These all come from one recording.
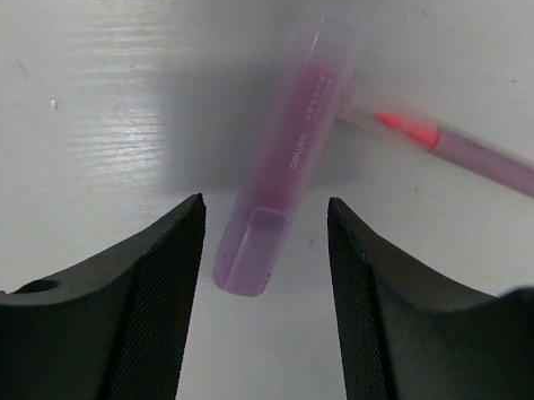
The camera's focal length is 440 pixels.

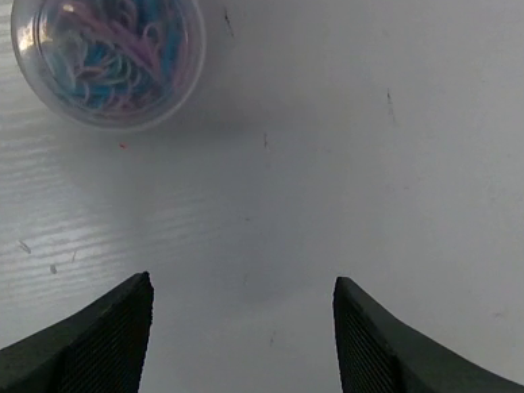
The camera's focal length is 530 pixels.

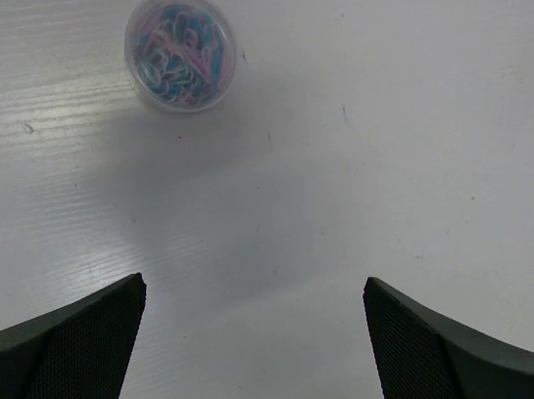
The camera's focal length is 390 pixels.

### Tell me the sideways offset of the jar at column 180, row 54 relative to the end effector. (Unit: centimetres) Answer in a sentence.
Measured sideways from the fingers, the position of the jar at column 180, row 54 is 4.2 cm to the left.

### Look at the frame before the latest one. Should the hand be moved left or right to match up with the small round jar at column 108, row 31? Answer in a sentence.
Horizontally, the small round jar at column 108, row 31 is offset from the gripper to the left.

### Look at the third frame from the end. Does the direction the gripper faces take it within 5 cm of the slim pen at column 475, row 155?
No.

